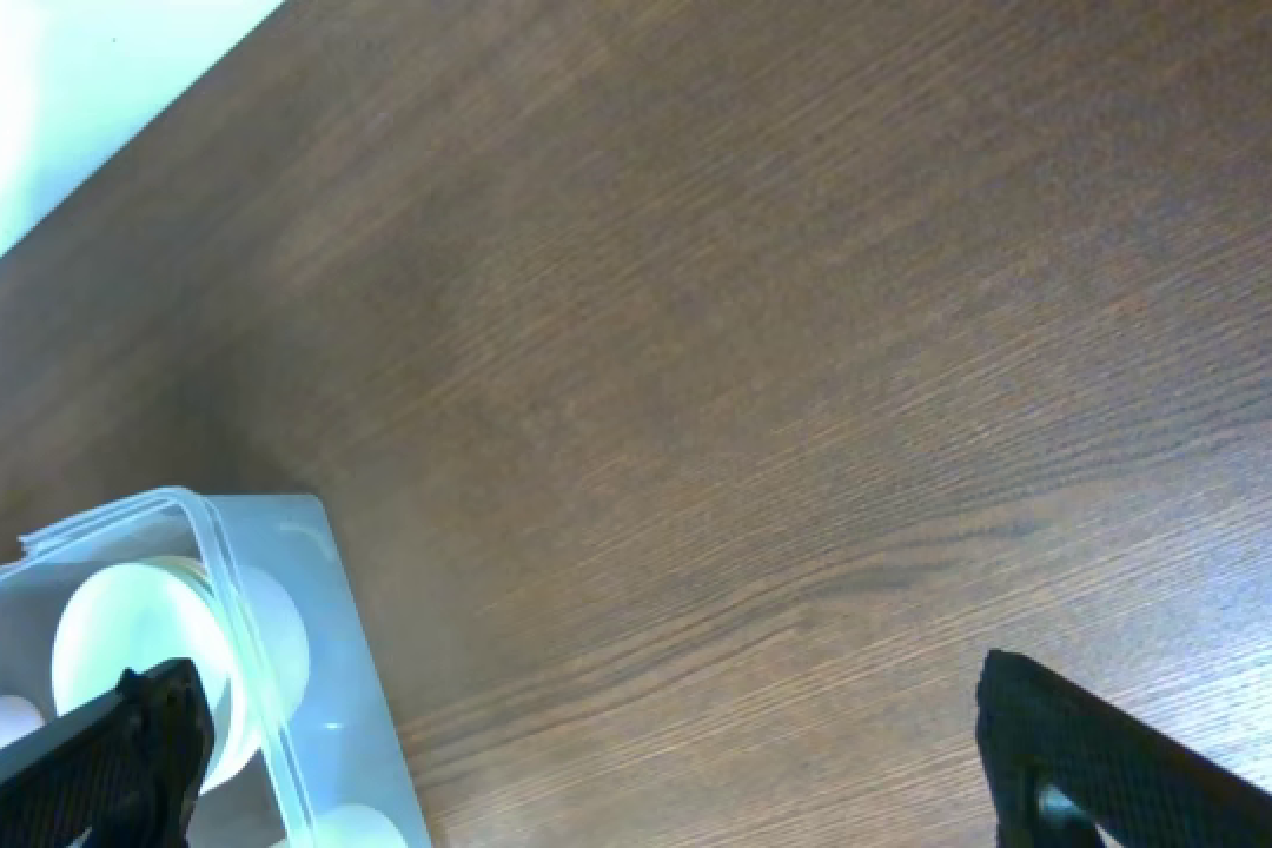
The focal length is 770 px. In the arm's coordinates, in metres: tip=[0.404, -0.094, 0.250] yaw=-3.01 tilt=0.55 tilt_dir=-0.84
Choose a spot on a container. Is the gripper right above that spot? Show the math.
Container: at (323, 787)
Spot straight below the gripper: (767, 513)
Error right in the image ≈ -0.181 m
Error up in the image ≈ -0.121 m
Image right, in the arm's axes = (cos(yaw), sin(yaw)) = (cos(-3.01), sin(-3.01)) = (-0.991, -0.131)
Image up, in the arm's axes = (-sin(yaw), cos(yaw)) = (0.131, -0.991)
Move = error right × image right + error up × image up = -0.181 × (-0.991, -0.131) + (-0.121) × (0.131, -0.991) = (0.164, 0.144) m
New position = tip + move = (0.404, -0.094) + (0.164, 0.144) = (0.568, 0.050) m
Length of the move = √(0.164² + 0.144²) = 0.218 m
Lined up (within 0.02 m)? 0.218 ≥ 0.02, so no
